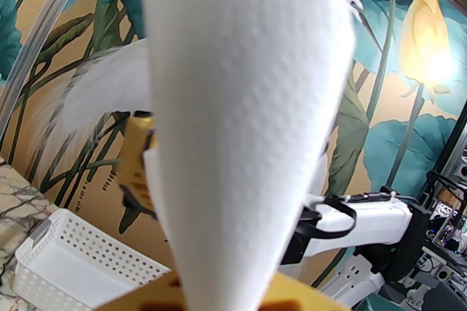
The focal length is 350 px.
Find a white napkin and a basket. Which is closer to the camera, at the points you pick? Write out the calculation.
White napkin: pixel (252, 38), depth ≈ 4.4 cm
Basket: pixel (71, 269), depth ≈ 54.2 cm
Comparison: 4.4 < 54.2
Answer: white napkin
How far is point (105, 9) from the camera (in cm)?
76.7
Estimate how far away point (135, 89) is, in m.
0.76
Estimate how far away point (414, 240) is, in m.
0.40
